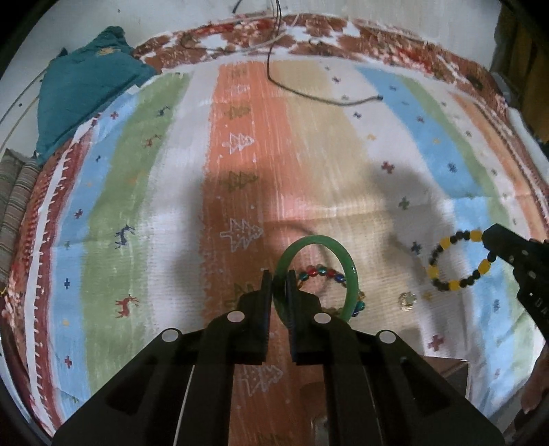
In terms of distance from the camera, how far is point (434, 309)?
17.4 centimetres

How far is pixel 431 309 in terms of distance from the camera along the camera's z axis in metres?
0.174

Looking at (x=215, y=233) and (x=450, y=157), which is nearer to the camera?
(x=215, y=233)

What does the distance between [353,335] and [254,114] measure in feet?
1.014

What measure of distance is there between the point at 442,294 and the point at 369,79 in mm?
442

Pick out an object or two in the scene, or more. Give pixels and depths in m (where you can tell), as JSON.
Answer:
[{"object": "multicoloured bead bracelet", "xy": [321, 271]}, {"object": "dark cable", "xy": [326, 100]}, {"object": "striped patterned cloth", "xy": [309, 154], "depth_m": 0.254}, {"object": "green bangle", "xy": [345, 256]}]

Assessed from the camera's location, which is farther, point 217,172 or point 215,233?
point 217,172

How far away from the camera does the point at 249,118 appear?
0.281 m

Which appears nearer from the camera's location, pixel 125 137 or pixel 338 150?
pixel 338 150

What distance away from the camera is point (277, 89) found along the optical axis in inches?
12.37

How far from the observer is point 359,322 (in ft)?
0.576

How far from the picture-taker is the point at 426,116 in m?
0.313

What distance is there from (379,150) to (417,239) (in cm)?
13.4

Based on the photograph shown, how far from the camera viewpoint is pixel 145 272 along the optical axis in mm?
189

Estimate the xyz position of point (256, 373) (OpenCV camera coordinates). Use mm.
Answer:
(-19, 128, 151)

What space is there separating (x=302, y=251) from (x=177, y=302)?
13.3cm

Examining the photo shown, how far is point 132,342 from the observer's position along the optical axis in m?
0.157

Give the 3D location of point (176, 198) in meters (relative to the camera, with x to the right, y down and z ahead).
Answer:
(-0.117, -0.033, 0.222)
